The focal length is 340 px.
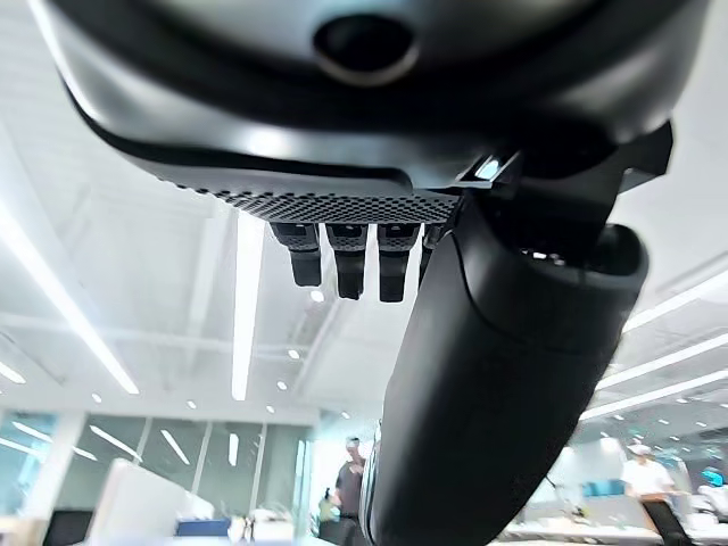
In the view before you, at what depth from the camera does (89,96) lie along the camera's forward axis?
4.8 centimetres

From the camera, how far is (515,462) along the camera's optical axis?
0.210 feet

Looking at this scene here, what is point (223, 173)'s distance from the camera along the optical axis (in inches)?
2.36

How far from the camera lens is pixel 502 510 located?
0.227ft

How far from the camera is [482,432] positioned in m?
0.062

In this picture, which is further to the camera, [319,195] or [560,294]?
[319,195]

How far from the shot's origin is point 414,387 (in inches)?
2.61

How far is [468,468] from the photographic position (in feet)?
0.215

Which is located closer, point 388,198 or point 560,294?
point 560,294

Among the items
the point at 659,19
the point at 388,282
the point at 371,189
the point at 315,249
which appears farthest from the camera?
the point at 388,282

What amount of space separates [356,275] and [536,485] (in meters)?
0.142

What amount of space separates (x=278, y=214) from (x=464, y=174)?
0.179 ft

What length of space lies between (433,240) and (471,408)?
79 mm

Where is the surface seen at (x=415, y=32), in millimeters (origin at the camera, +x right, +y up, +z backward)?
(4, 30, -41)

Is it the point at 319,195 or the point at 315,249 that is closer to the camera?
the point at 319,195

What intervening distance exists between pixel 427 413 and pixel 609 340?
0.107 feet

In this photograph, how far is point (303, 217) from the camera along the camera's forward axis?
0.313 ft

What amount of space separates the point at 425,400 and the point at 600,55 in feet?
0.185

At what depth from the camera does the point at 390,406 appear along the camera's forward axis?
0.250 feet

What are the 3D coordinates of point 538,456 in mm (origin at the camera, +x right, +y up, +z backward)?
(29, -31, -63)

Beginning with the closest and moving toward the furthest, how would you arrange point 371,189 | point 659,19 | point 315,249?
1. point 659,19
2. point 371,189
3. point 315,249

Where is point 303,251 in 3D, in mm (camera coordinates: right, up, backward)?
(-35, 16, -156)
